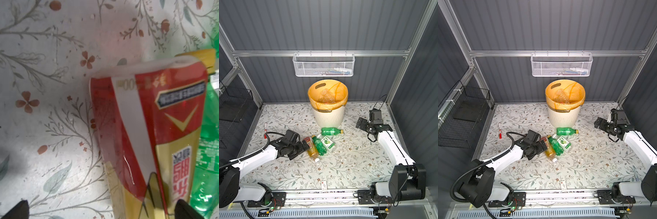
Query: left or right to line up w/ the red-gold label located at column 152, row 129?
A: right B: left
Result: A
